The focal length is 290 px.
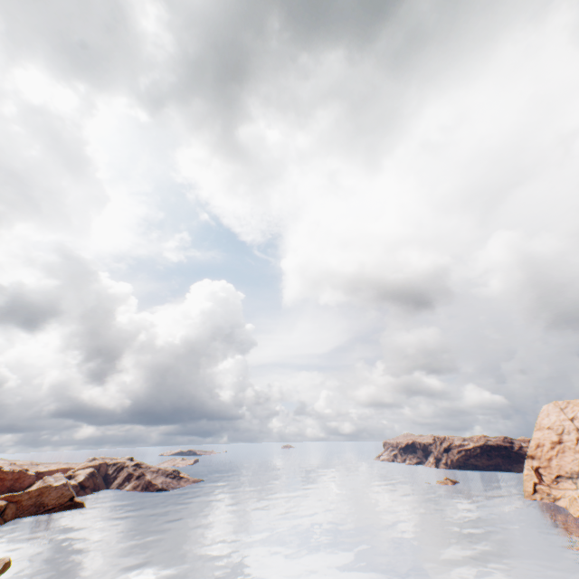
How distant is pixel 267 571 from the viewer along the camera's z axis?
156ft

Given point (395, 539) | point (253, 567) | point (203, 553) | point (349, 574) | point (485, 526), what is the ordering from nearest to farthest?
point (349, 574) < point (253, 567) < point (203, 553) < point (395, 539) < point (485, 526)

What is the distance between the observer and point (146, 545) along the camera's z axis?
5956 centimetres

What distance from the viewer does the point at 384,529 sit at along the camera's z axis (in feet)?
213

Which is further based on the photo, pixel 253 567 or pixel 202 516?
pixel 202 516

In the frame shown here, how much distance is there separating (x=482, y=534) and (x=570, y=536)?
16.3 m

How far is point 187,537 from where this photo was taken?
6297 centimetres

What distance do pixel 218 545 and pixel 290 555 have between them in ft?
51.2

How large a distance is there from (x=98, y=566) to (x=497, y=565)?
6743 centimetres

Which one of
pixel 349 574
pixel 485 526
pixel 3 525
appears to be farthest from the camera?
pixel 3 525

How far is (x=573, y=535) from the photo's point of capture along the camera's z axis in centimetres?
5916

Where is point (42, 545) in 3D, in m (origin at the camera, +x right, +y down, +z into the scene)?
(-51.84, 53.74, 60.88)

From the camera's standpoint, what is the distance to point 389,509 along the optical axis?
7994 centimetres

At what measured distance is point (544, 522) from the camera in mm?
67125

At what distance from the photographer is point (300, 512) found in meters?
79.5

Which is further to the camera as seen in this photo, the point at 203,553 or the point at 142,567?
the point at 203,553

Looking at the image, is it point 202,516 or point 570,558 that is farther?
point 202,516

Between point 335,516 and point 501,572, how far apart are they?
39958mm

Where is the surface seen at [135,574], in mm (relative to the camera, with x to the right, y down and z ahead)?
(-25142, 46524, 47188)

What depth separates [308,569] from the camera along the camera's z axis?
4769cm

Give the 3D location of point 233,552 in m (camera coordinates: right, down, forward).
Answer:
(-10.57, 49.93, 55.00)

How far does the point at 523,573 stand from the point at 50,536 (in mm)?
93574

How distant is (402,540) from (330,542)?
47.5ft
